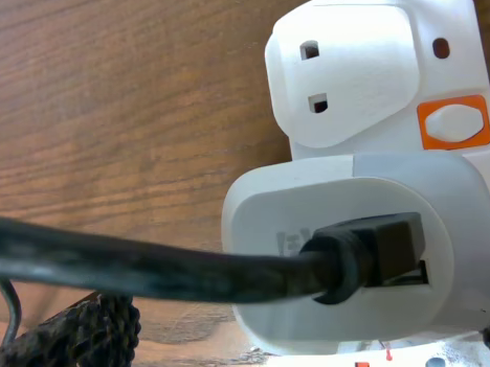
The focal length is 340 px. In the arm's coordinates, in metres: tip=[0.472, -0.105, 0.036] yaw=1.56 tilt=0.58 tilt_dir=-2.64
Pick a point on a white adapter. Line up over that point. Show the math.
White adapter: at (443, 221)
Going straight down, the gripper lands at: (290, 301)
Gap right in the picture ≈ 0.039 m
Gap up in the picture ≈ 0.024 m
Picture right, in the arm's axes = (cos(yaw), sin(yaw)) = (cos(1.56), sin(1.56)) = (0.011, 1.000)
Picture up, in the arm's axes = (-sin(yaw), cos(yaw)) = (-1.000, 0.011)
Move = gap right × picture right + gap up × picture up = 0.039 × (0.011, 1.000) + 0.024 × (-1.000, 0.011) = (-0.024, 0.039) m
Goal = tip + move = (0.472, -0.105) + (-0.024, 0.039) = (0.448, -0.066) m
Distance to move = √((-0.024)² + 0.039²) = 0.046 m
Already lined up (within 0.02 m)? 0.046 ≥ 0.02, so no
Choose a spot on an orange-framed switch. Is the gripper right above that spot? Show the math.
Orange-framed switch: at (454, 122)
Going straight down, the gripper lands at: (290, 301)
Gap right in the picture ≈ 0.045 m
Gap up in the picture ≈ 0.052 m
Picture right, in the arm's axes = (cos(yaw), sin(yaw)) = (cos(1.56), sin(1.56)) = (0.011, 1.000)
Picture up, in the arm's axes = (-sin(yaw), cos(yaw)) = (-1.000, 0.011)
Move = gap right × picture right + gap up × picture up = 0.045 × (0.011, 1.000) + 0.052 × (-1.000, 0.011) = (-0.052, 0.046) m
Goal = tip + move = (0.472, -0.105) + (-0.052, 0.046) = (0.420, -0.059) m
Distance to move = √((-0.052)² + 0.046²) = 0.069 m
Lined up (within 0.02 m)? 0.069 ≥ 0.02, so no
